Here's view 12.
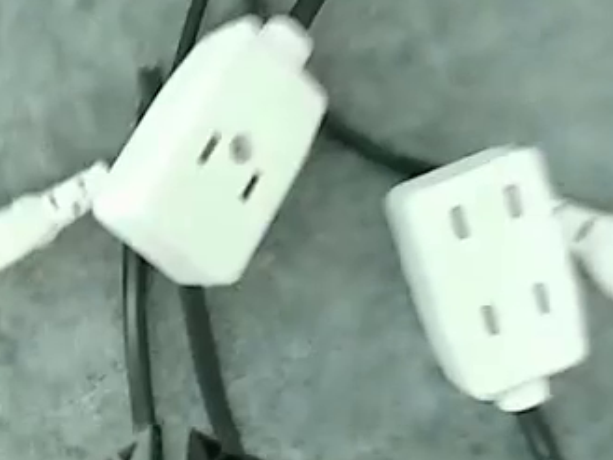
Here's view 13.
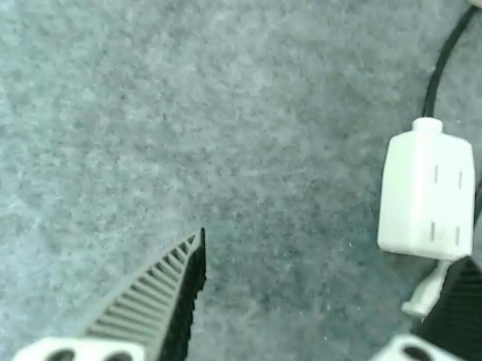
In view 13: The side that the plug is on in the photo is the right.
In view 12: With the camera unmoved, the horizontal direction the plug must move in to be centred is right.
